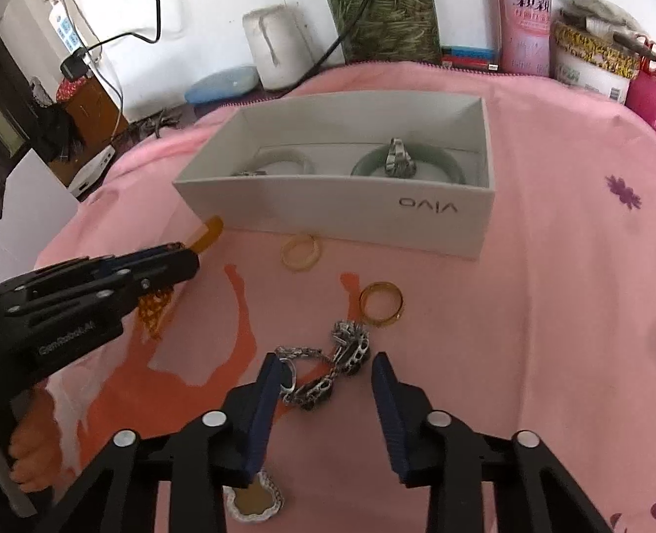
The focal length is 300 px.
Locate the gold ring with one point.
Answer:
[381,304]

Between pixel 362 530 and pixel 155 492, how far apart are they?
8.3 centimetres

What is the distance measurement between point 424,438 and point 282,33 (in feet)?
1.327

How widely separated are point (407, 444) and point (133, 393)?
168 mm

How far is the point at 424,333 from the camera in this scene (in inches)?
5.08

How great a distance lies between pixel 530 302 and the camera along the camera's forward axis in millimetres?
121

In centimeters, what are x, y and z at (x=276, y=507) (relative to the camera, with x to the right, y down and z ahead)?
(-2.2, 10.1, 9.6)

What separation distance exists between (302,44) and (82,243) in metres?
0.368

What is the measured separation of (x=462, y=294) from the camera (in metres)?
0.134

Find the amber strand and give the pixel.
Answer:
(155, 307)

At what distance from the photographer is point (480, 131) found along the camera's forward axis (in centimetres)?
15.7

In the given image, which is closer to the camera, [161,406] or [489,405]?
[489,405]

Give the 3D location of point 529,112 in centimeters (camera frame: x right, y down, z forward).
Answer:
(17.8, -14.1, 19.9)

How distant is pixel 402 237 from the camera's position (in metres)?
0.149

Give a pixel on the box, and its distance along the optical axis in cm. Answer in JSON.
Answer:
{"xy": [353, 207], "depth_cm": 14.4}

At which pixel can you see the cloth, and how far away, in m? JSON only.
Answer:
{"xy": [574, 310], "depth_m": 0.111}

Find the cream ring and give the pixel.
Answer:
[300, 254]

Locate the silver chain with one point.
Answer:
(328, 380)

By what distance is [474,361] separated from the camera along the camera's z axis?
0.115 m

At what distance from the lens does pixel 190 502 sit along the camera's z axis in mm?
42

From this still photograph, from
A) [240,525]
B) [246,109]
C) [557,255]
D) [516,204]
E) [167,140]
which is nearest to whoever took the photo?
[240,525]

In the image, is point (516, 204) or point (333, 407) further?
point (516, 204)

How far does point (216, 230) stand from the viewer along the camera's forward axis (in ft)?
0.571
